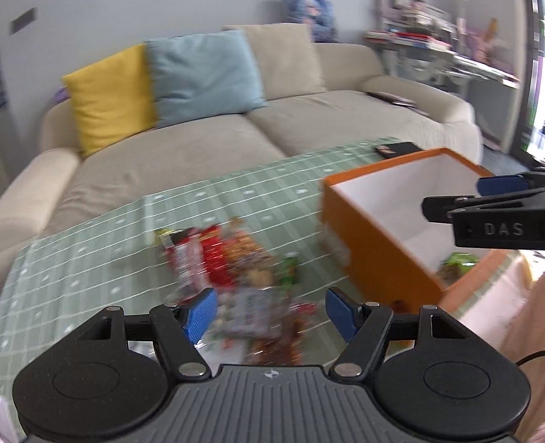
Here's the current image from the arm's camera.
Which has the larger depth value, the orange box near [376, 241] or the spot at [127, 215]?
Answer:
spot at [127, 215]
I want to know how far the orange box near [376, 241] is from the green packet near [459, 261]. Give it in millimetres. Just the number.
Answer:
149
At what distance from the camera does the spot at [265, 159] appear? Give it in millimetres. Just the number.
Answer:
681
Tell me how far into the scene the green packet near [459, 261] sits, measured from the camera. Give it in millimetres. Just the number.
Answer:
287
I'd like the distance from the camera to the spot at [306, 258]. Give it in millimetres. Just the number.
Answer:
387
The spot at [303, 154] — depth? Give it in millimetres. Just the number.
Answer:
681
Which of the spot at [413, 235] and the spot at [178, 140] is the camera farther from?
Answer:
spot at [178, 140]
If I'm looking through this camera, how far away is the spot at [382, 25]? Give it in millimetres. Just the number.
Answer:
1355
